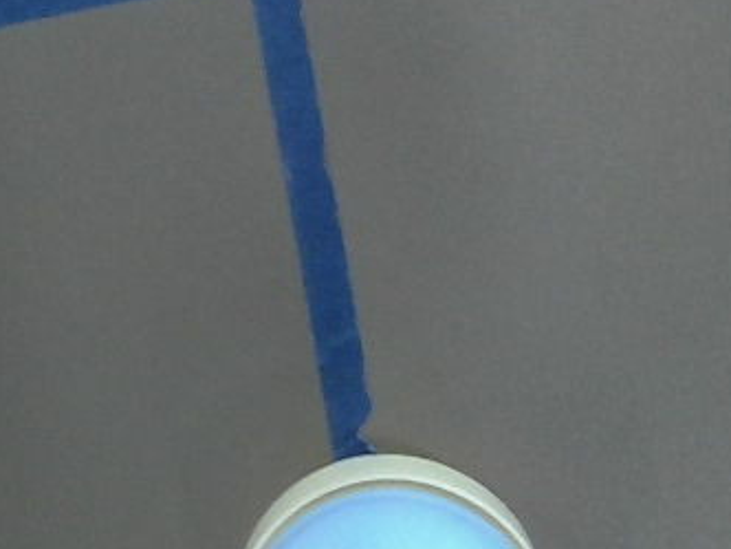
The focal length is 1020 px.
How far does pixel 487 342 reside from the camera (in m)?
0.22

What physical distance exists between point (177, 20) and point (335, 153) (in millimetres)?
44

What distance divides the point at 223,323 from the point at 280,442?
0.092ft

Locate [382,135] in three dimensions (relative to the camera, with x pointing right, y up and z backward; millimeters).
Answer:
(3, 29, -213)

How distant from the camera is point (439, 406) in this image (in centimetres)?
21.9

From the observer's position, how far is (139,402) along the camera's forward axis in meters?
0.22

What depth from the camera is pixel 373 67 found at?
0.693 ft

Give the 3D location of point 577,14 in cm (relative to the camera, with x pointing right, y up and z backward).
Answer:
(4.4, 5.4, -21.1)

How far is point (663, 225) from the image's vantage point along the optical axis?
0.22 metres

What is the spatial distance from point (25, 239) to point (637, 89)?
0.13 meters

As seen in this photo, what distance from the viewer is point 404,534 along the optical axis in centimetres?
19.3

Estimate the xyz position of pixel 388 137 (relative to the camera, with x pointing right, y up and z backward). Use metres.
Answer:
(0.005, 0.029, -0.213)

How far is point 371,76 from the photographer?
0.694 feet

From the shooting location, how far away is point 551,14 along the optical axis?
211 millimetres

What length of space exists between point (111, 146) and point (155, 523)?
81 mm

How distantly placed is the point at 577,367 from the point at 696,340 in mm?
25

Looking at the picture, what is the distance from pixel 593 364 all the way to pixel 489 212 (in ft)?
0.12

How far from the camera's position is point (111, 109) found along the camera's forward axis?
0.691 feet
